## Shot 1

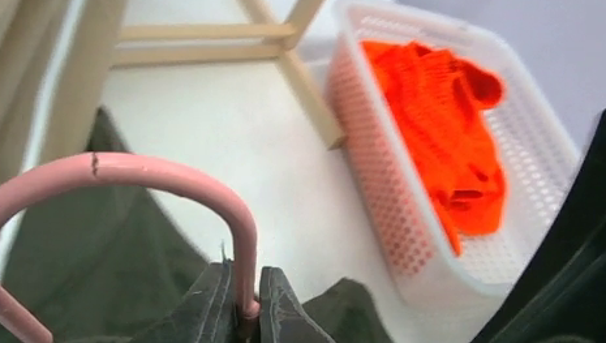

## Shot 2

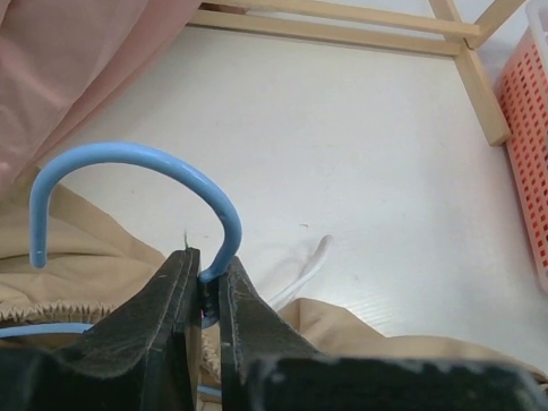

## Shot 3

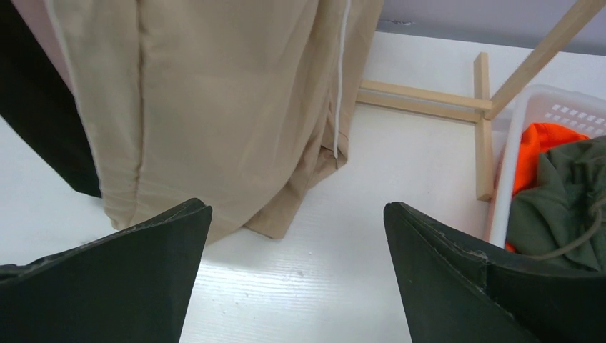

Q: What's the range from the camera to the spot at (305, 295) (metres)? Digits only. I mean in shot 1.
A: 0.48
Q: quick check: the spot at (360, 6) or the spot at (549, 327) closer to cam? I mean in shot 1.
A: spot at (549, 327)
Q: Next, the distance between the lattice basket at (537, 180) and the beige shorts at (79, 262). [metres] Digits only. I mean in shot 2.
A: 0.44
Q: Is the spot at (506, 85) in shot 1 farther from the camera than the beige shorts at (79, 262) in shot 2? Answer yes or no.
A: Yes
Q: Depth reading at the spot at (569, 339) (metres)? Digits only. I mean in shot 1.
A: 0.19
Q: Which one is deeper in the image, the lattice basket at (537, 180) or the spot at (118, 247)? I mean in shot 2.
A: lattice basket at (537, 180)
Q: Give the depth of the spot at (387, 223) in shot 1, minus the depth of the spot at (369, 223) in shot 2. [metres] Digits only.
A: 0.07
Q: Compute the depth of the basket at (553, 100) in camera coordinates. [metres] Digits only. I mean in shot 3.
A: 0.38
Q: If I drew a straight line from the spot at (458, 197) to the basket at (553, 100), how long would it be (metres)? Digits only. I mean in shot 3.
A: 0.17
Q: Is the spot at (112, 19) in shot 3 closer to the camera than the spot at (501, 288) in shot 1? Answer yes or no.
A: Yes
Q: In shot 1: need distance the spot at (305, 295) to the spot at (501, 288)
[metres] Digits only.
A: 0.16
